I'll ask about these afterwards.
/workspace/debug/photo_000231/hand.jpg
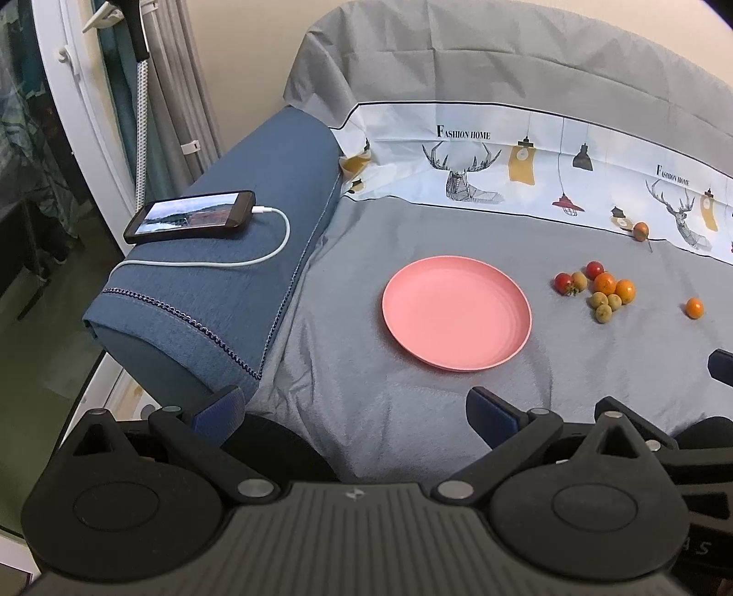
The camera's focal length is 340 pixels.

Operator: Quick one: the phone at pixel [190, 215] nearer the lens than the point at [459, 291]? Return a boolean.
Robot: True
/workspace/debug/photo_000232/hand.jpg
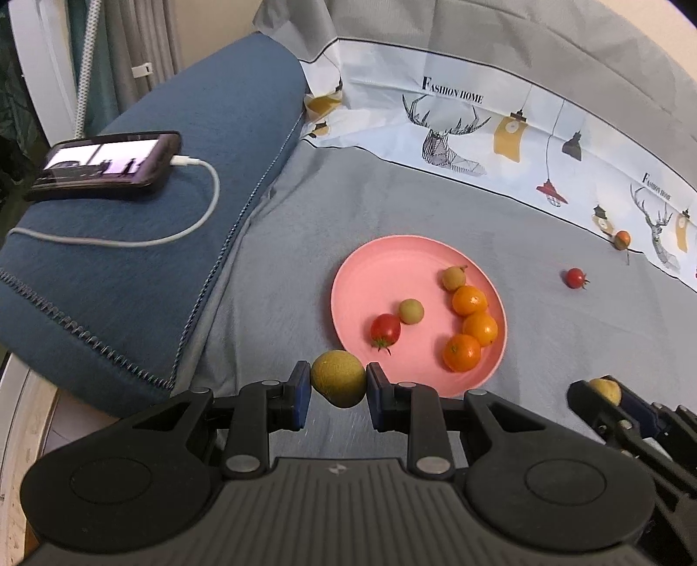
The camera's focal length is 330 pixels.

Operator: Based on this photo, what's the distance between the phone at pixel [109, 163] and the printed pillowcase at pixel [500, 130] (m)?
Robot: 0.649 m.
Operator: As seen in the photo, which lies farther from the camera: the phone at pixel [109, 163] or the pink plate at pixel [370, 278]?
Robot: The pink plate.
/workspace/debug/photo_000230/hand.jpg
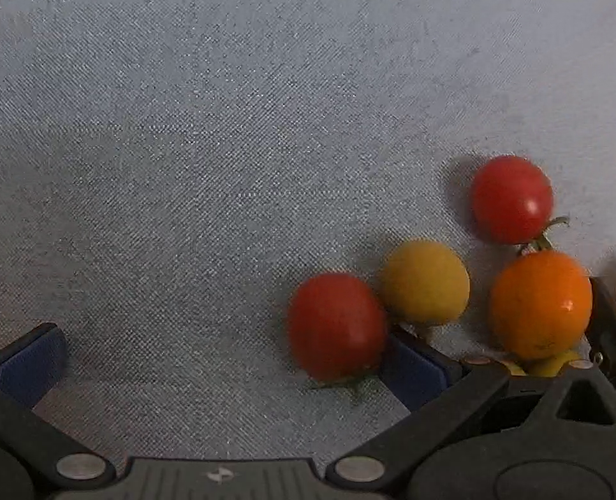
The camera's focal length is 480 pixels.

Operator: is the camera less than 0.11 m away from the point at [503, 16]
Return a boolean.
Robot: False
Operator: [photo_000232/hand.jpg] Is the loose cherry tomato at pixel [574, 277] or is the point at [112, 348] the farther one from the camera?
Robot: The loose cherry tomato at pixel [574, 277].
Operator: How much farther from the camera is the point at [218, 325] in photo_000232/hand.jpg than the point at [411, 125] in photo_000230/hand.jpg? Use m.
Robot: 0.129 m.
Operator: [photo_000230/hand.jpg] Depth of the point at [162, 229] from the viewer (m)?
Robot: 0.147 m.
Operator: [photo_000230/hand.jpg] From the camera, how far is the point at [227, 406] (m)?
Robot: 0.141 m.
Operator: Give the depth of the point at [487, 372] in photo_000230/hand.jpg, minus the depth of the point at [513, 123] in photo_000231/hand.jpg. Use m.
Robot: -0.504 m.
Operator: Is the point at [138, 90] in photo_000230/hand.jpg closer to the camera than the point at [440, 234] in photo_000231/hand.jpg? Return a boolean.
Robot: True
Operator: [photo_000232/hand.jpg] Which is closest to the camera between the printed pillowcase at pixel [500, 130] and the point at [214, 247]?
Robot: The point at [214, 247].
